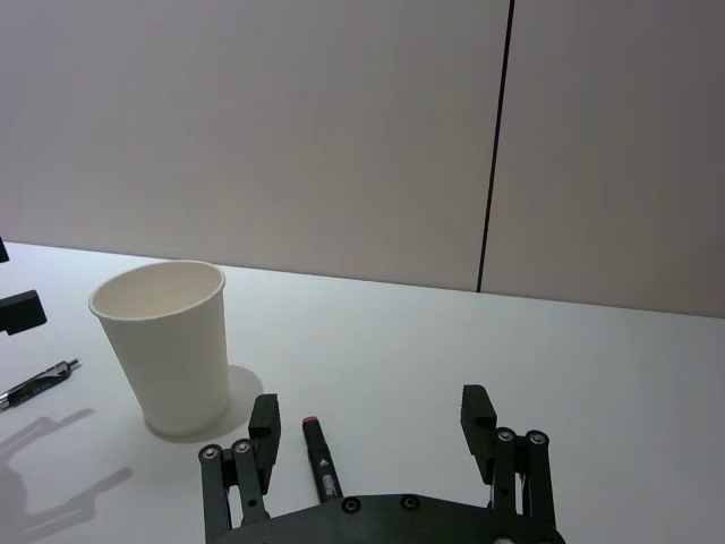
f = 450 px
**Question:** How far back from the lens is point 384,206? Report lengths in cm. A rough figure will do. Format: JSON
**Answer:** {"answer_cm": 50}

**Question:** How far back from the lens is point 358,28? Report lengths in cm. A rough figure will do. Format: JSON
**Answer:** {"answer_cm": 42}

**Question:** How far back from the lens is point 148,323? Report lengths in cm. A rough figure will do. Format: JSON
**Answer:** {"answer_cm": 27}

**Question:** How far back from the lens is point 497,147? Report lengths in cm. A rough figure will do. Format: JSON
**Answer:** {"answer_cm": 44}

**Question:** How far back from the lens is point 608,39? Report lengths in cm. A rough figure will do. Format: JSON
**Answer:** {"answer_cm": 37}

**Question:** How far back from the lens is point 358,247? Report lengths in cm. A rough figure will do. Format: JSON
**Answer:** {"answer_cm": 54}

